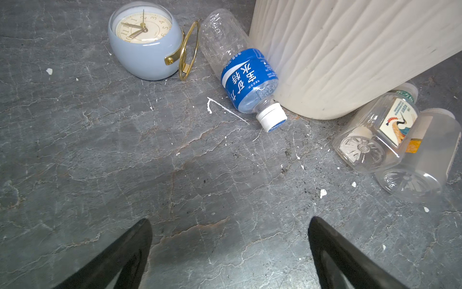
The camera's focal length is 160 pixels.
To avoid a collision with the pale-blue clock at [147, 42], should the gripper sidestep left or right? right
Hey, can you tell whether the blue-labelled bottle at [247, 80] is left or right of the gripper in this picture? right
